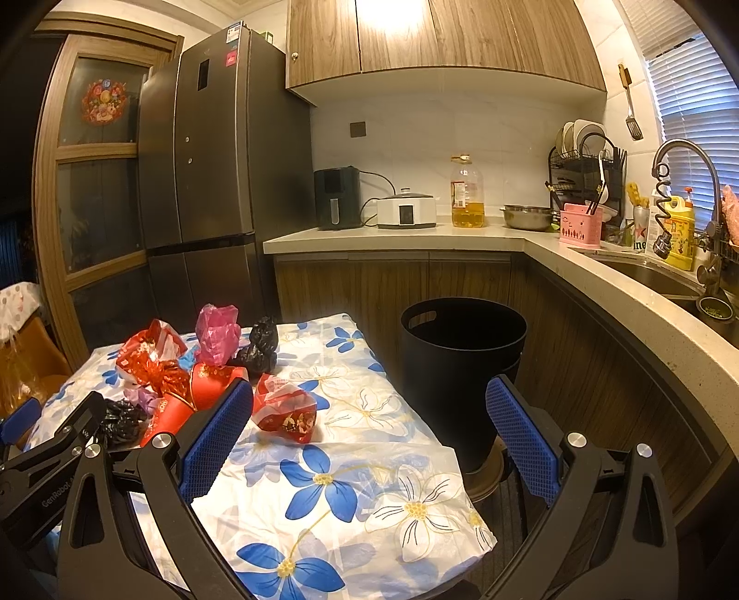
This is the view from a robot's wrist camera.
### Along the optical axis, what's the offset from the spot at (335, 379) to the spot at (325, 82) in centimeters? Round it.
56 cm

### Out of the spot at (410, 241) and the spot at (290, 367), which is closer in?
The spot at (290, 367)

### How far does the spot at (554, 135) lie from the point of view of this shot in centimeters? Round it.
111 cm

